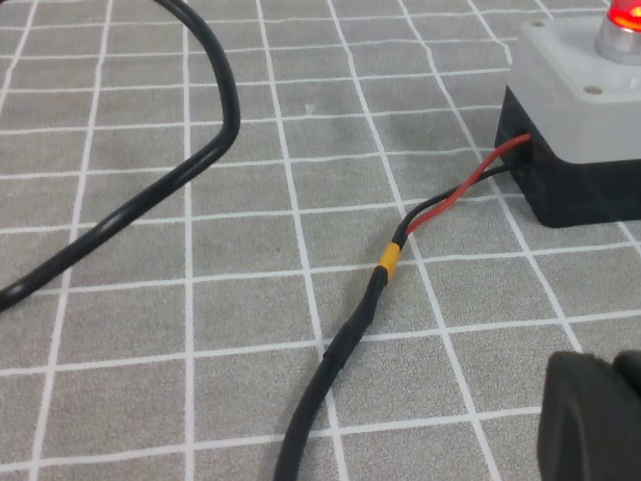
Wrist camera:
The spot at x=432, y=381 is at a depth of 10.3 in.
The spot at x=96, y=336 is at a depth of 10.9 in.
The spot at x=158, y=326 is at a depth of 11.1 in.
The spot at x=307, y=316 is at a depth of 11.2 in.
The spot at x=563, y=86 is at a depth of 11.6 in.
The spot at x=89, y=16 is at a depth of 19.2 in.
